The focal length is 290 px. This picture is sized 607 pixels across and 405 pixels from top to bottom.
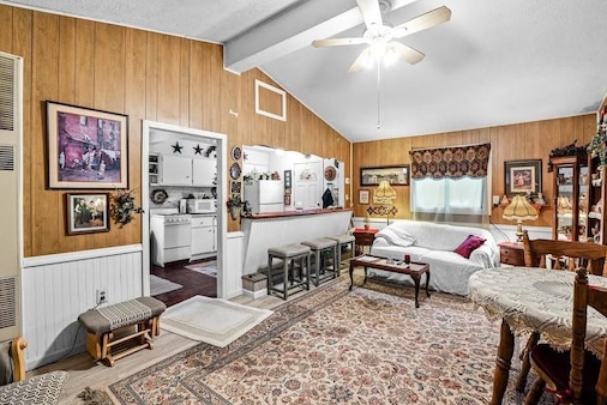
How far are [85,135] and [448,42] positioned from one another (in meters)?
3.83

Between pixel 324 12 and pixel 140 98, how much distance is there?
6.75 feet

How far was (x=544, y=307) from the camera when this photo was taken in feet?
4.38

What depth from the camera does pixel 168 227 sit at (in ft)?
17.9

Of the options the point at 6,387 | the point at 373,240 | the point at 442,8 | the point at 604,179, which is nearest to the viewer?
the point at 6,387

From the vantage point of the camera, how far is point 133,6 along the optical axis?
8.45 ft

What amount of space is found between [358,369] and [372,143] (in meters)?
4.91

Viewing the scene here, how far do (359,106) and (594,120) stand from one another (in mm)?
3495

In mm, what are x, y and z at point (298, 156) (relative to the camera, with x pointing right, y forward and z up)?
(-88, 6049, 974)

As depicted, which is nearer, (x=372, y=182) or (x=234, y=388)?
(x=234, y=388)

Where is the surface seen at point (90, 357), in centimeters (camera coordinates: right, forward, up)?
(-183, 268, -134)

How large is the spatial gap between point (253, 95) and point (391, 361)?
12.1ft

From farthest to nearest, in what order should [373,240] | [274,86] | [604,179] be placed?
[373,240] > [274,86] > [604,179]

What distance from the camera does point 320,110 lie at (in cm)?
533

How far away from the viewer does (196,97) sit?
354 centimetres

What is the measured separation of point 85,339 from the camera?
2817mm

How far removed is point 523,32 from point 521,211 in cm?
240

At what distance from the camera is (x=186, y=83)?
3457 mm

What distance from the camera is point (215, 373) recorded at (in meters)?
2.35

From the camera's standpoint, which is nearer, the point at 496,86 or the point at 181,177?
the point at 496,86

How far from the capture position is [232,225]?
3965mm

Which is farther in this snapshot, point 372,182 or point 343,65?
point 372,182

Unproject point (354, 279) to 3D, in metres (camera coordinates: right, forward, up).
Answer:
(0.84, 4.68, -1.23)
